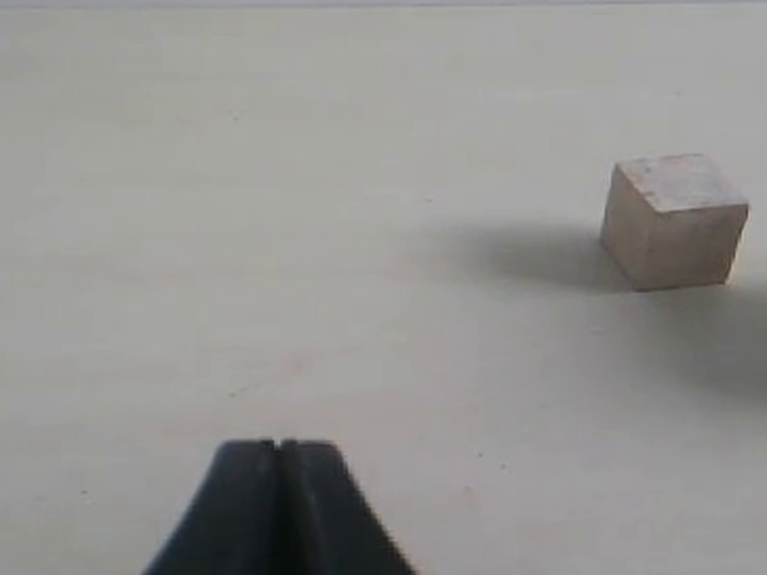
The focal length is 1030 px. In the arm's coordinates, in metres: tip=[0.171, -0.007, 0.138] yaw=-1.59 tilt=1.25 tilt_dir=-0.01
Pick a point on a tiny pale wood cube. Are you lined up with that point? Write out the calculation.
Tiny pale wood cube: at (675, 215)
Going straight down, the gripper lands: below the image
Offset right in the image ≈ 0.151 m
Offset up in the image ≈ 0.251 m
Image right, in the arm's axes = (cos(yaw), sin(yaw)) = (cos(-1.59), sin(-1.59)) = (-0.019, -1.000)
Image up, in the arm's axes = (-sin(yaw), cos(yaw)) = (1.000, -0.019)
Move = offset right × image right + offset up × image up = 0.151 × (-0.019, -1.000) + 0.251 × (1.000, -0.019) = (0.248, -0.156) m
Target = tip + move = (0.171, -0.007) + (0.248, -0.156) = (0.419, -0.163) m
Length of the move = √(0.248² + (-0.156)²) = 0.293 m
Lined up (within 0.02 m)? 0.293 ≥ 0.02, so no
